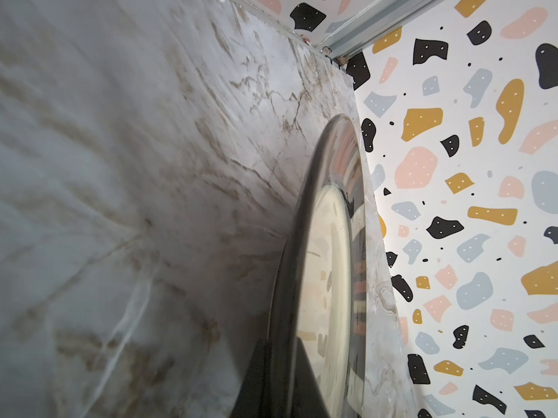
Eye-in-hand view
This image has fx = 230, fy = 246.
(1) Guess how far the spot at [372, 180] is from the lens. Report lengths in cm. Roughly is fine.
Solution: Roughly 40 cm.
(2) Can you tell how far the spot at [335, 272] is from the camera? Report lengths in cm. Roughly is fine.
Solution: Roughly 19 cm.
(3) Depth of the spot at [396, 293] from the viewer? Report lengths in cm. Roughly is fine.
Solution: Roughly 41 cm.
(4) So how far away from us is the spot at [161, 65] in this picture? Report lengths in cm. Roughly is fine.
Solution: Roughly 12 cm.
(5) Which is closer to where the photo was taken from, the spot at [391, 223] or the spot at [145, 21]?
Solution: The spot at [145, 21].
